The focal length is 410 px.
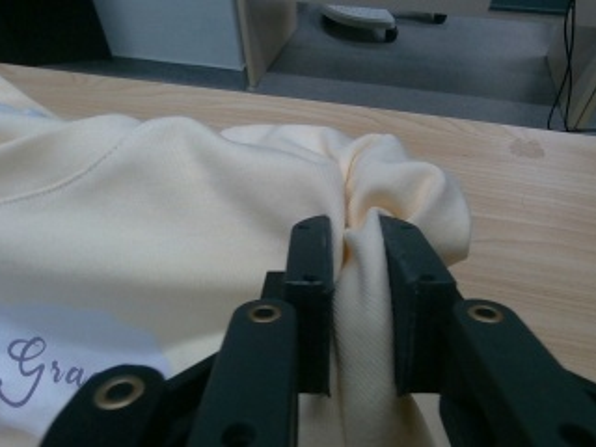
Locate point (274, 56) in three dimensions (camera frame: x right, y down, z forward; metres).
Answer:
(-0.093, -0.684, 1.663)

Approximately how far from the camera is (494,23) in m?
1.82

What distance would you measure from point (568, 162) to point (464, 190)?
8.8 centimetres

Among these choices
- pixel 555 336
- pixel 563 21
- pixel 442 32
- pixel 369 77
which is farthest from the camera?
pixel 442 32

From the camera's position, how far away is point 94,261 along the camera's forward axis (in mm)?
109

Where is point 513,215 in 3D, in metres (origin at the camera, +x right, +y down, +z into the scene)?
(0.136, -0.005, 0.249)

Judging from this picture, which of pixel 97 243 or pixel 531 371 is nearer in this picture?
pixel 531 371

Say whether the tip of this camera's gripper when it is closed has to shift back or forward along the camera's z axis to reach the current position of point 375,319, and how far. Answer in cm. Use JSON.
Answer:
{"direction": "back", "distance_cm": 3.5}

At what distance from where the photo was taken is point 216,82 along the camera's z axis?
1.50 meters

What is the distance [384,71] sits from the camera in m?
1.55

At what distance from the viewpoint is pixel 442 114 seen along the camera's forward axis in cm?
133.1

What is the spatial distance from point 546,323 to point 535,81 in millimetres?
1578

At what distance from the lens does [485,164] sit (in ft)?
0.93

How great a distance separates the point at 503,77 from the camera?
4.868 feet

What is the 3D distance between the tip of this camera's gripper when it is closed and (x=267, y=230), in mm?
24

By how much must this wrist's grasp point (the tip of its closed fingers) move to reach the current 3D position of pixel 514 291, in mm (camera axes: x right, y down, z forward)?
(102, 30, 100)

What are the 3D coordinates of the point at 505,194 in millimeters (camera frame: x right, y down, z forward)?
(138, -19, 262)

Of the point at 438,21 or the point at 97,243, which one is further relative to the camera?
the point at 438,21

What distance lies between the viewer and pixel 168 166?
115mm

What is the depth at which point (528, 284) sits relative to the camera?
214mm

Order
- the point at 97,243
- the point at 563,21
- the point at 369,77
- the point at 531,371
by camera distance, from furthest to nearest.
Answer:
the point at 369,77 > the point at 563,21 > the point at 97,243 > the point at 531,371

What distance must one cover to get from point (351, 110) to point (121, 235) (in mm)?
265

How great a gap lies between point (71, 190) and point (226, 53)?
1.49 m

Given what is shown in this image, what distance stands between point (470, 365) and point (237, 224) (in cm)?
7.4

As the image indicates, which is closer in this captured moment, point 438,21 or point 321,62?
point 321,62

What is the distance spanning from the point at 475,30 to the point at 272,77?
96.7 cm

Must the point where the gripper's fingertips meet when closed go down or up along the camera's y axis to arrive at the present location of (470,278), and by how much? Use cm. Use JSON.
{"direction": "down", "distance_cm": 2.4}
